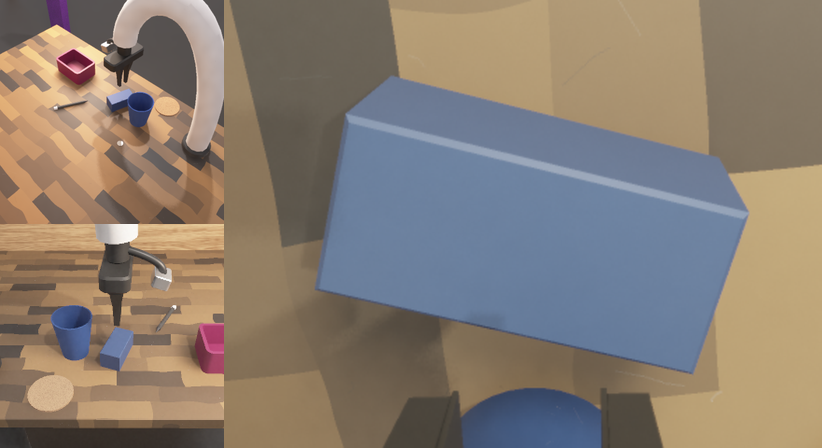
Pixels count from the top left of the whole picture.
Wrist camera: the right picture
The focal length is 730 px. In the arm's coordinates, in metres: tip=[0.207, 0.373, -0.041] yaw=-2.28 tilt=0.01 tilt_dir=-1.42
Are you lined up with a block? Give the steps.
Block: at (529, 225)
Going straight down, the gripper lands at: (548, 250)
Gap right in the image ≈ -0.004 m
Gap up in the image ≈ 0.007 m
Image right, in the arm's axes = (cos(yaw), sin(yaw)) = (cos(-2.28), sin(-2.28)) = (-0.651, -0.759)
Image up, in the arm's axes = (-sin(yaw), cos(yaw)) = (0.759, -0.651)
Move = gap right × image right + gap up × image up = -0.004 × (-0.651, -0.759) + 0.007 × (0.759, -0.651) = (0.008, -0.002) m
New position = tip + move = (0.207, 0.373) + (0.008, -0.002) = (0.215, 0.371) m
Length of the move = √(0.008² + (-0.002)²) = 0.008 m
Lined up (within 0.02 m)? 0.008 < 0.02, so yes
